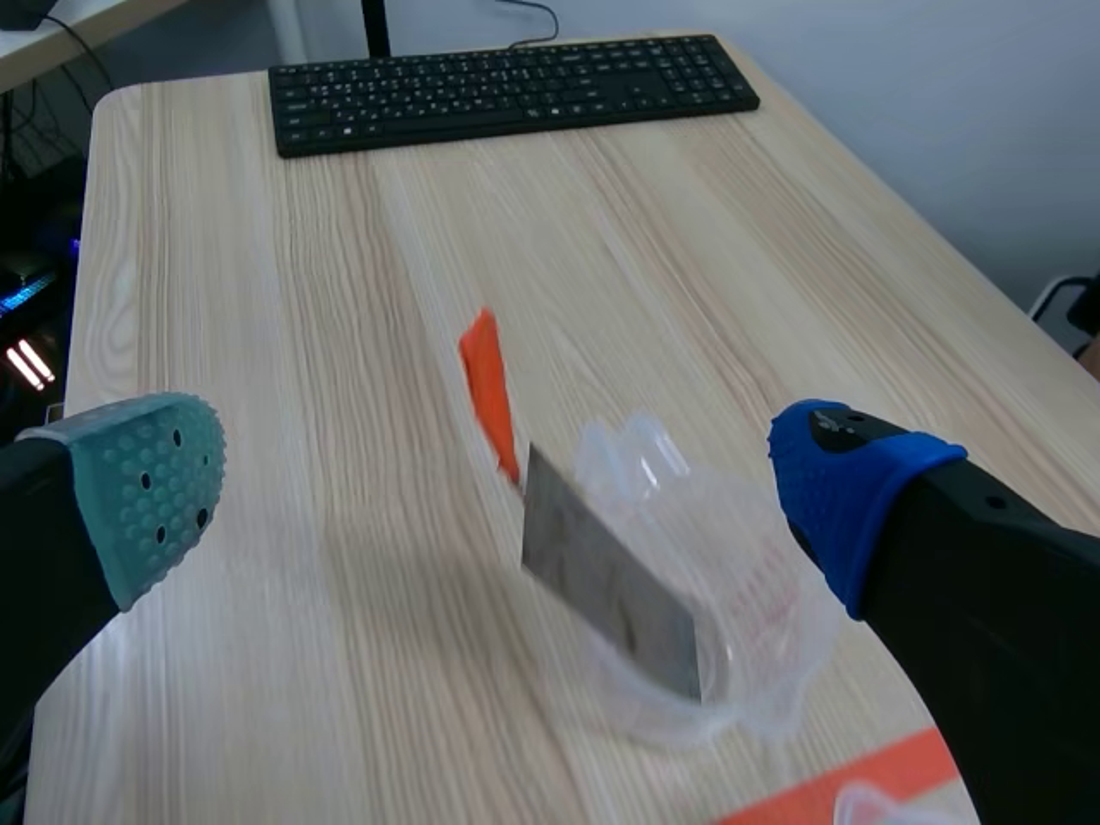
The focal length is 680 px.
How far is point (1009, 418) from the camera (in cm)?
41.2
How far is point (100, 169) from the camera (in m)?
0.503
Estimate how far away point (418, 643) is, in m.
0.306
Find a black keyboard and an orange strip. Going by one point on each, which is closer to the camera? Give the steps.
Black keyboard: pixel (433, 98), depth ≈ 56.5 cm
Orange strip: pixel (911, 765), depth ≈ 28.5 cm
Depths: 28.5 < 56.5
Closer to the camera: orange strip
